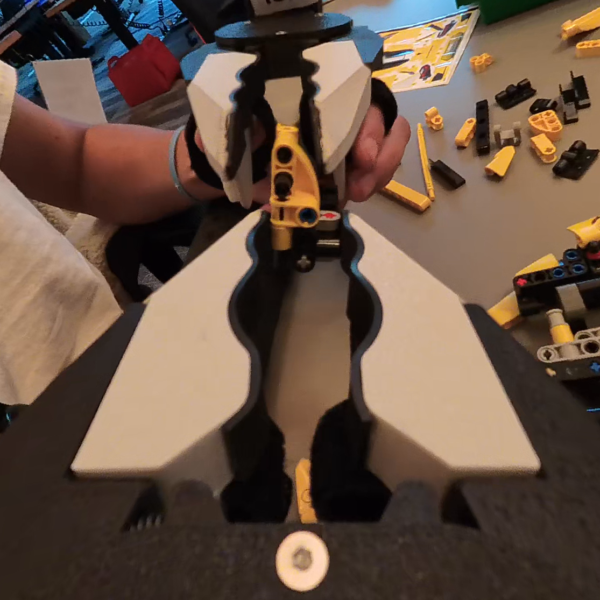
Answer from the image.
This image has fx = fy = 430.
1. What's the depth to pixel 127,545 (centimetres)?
5.4 centimetres
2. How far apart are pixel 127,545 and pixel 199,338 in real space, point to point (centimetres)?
3.9 centimetres
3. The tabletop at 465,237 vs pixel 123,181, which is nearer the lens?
The tabletop at 465,237
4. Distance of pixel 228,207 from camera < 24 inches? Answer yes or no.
Yes
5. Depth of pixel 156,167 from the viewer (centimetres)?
38.3 centimetres
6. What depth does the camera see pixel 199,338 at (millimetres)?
87 millimetres
